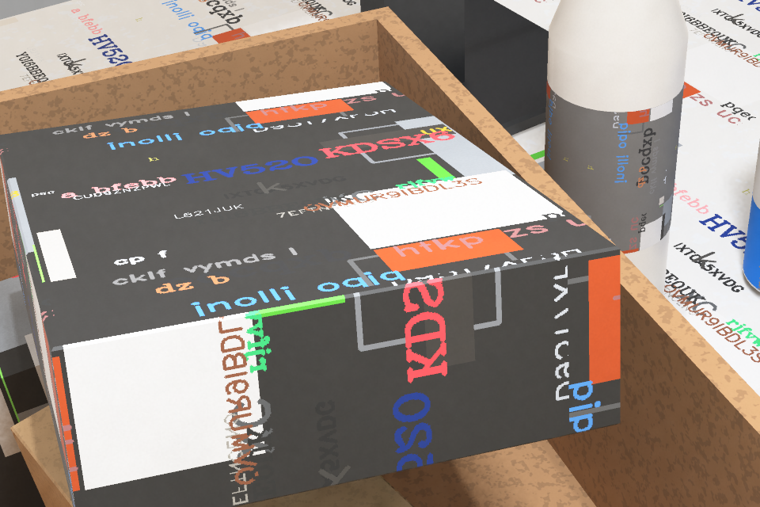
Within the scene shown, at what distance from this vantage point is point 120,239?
1.428 feet

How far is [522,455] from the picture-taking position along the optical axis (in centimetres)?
60.4

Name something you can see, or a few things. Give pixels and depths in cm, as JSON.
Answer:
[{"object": "box", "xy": [298, 298], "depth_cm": 38.4}]

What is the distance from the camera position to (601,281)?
407mm

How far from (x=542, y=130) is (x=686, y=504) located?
0.363 metres

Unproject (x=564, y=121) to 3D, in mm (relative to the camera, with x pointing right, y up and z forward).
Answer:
(81, 58, 627)

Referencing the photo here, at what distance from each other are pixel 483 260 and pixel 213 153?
0.485 feet

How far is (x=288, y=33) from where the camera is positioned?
0.671 m

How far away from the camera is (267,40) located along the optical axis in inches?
26.26

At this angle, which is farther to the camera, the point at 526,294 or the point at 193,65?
the point at 193,65

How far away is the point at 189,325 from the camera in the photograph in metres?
0.373

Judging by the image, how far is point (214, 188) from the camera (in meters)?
0.477

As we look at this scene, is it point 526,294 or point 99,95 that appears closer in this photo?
point 526,294

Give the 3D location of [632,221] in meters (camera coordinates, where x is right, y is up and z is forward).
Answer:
(0.114, 0.014, 0.645)

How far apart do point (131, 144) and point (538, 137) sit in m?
0.343

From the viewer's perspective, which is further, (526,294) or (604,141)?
(604,141)

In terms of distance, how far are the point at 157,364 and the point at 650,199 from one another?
1.071 ft

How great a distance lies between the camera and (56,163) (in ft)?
1.685
